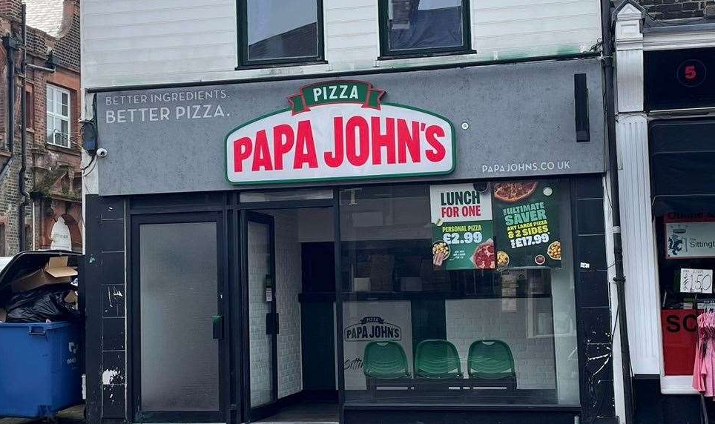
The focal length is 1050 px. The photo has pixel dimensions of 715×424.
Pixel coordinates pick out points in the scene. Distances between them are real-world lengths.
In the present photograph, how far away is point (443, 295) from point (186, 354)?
2920 mm

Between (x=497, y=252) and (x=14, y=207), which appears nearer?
(x=497, y=252)

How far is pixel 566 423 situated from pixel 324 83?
4.37 meters

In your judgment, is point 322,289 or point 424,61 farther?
point 322,289

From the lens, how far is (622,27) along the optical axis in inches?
415

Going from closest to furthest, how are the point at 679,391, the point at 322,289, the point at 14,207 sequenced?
the point at 679,391
the point at 322,289
the point at 14,207

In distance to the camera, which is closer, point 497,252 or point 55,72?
point 497,252

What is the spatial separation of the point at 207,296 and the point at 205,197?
3.61 ft

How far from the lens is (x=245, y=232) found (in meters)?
11.7

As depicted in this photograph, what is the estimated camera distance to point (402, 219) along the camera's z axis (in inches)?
447

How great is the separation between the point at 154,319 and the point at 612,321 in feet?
16.3

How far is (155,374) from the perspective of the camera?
1171 cm

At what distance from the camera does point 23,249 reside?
88.3 ft

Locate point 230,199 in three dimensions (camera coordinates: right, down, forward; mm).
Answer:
(-1413, -136, 11633)

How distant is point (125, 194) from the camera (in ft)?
38.6

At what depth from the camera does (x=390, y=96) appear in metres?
11.2

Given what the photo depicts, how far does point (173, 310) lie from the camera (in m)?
11.8

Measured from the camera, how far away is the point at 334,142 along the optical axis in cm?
1130

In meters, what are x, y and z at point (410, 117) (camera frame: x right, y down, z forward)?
(0.56, -1.01, 11.15)

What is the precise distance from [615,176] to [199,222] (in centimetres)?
453

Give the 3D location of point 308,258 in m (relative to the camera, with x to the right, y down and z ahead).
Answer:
(-0.62, 0.59, 13.28)

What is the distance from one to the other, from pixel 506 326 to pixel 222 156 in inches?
141

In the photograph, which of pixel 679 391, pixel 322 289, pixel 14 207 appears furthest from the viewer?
pixel 14 207
